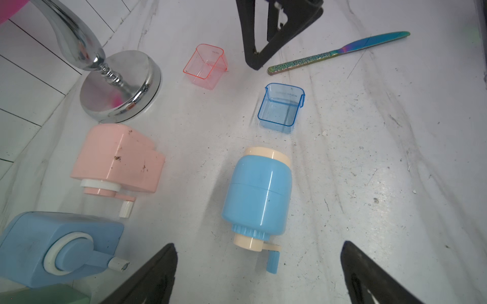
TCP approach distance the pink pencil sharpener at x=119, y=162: 9.4 cm
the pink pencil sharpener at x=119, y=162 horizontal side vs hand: Left
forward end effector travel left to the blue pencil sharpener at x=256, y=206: 3.5 cm
